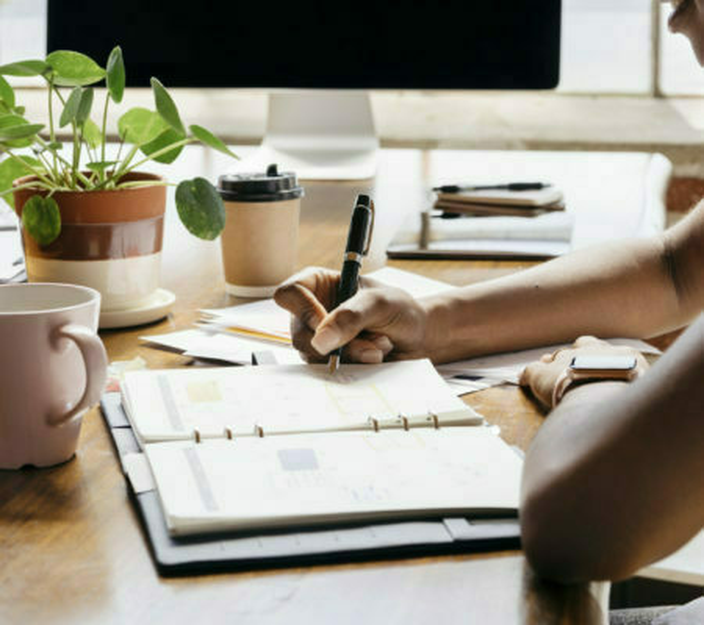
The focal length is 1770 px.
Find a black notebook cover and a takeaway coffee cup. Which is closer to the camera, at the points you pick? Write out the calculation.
Black notebook cover: at (298, 539), depth ≈ 100.6 cm
Takeaway coffee cup: at (260, 230), depth ≈ 148.9 cm
Depths: 100.6 < 148.9
Closer: black notebook cover
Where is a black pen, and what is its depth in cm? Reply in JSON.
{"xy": [354, 258], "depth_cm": 134.5}
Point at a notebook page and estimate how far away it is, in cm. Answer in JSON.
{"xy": [334, 478], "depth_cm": 106.2}
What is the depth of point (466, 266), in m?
1.625
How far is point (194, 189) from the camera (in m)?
1.342
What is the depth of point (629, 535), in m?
0.974
